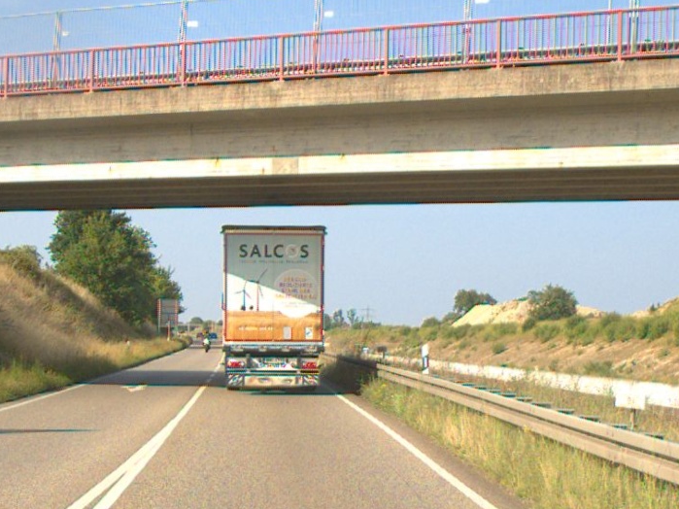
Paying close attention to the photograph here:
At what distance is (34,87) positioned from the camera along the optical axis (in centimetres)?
3722

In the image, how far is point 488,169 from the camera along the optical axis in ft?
109

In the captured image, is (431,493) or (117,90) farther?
(117,90)

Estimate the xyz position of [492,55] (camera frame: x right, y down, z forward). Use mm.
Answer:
(3152, -3919, 32744)

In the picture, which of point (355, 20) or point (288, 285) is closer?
point (355, 20)

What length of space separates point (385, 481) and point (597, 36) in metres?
16.2

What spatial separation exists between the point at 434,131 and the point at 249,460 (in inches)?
612

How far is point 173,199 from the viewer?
148 ft

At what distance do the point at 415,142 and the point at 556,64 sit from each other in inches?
150

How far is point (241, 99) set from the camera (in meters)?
34.4

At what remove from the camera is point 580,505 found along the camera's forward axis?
517 inches

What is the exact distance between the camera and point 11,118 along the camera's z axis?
37198 millimetres

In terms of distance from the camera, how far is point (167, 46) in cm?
3560

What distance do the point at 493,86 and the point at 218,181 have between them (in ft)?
31.3

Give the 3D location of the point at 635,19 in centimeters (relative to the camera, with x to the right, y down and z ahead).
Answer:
(576, -434, 3082)

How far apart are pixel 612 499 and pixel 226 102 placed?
76.4ft

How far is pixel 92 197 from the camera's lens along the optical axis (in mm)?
43572

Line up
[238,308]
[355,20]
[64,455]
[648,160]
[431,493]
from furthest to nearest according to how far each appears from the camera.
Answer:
[238,308] → [355,20] → [648,160] → [64,455] → [431,493]

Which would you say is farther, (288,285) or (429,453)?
(288,285)

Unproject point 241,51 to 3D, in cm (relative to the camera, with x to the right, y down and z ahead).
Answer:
(-217, -425, 3469)

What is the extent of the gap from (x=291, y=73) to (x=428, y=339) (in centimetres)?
703

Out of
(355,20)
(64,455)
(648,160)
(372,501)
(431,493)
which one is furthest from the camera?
(355,20)

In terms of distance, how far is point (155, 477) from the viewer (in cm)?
1682
